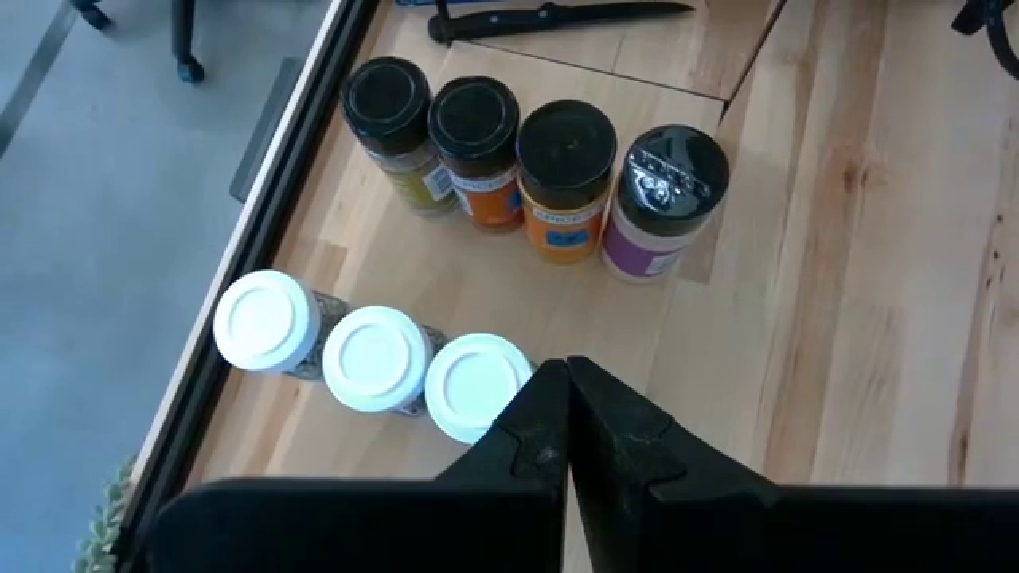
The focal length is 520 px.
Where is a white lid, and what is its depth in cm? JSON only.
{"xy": [480, 373], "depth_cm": 21.1}
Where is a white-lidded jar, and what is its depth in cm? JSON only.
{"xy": [379, 350], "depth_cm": 21.6}
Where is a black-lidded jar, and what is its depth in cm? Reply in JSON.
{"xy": [387, 94], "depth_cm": 24.7}
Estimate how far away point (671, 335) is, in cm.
35.5
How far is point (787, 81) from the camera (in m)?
0.391
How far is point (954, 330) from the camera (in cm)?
33.8
